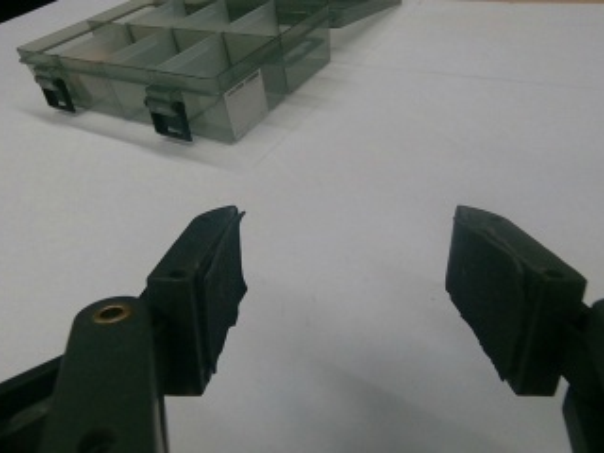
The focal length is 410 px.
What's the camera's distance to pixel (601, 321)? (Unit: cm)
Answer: approximately 6.4cm
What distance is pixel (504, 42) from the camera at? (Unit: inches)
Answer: approximately 11.9in
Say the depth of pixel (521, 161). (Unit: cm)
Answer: approximately 20.2cm
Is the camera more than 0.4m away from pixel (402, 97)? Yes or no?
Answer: no
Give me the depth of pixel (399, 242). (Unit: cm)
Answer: approximately 17.4cm
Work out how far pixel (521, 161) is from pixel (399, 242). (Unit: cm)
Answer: approximately 8.4cm
